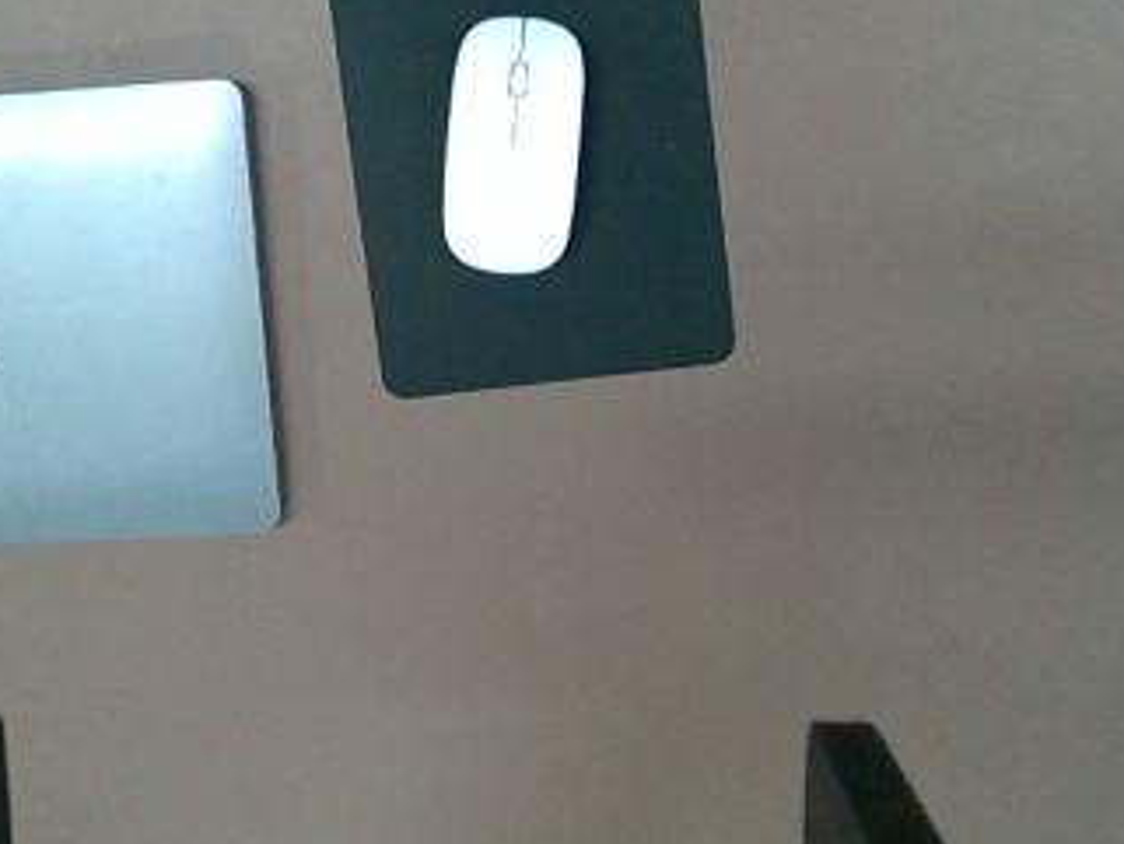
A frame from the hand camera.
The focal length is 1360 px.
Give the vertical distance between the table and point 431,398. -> 0.0 cm
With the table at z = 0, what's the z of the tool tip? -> 46.7 cm
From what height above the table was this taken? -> 62.0 cm
